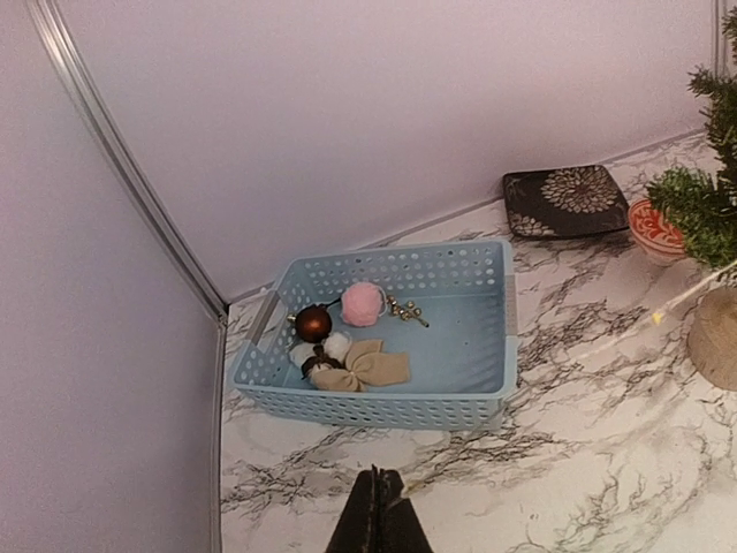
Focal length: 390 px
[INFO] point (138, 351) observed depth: 41.4 centimetres
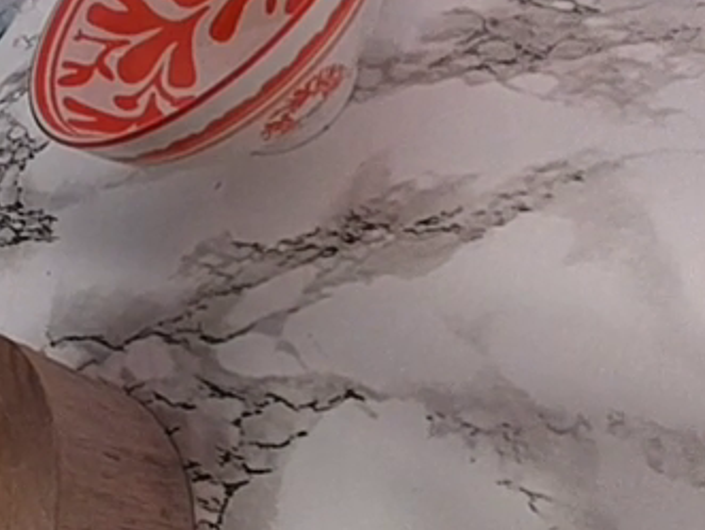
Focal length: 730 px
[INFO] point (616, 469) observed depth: 14.1 centimetres
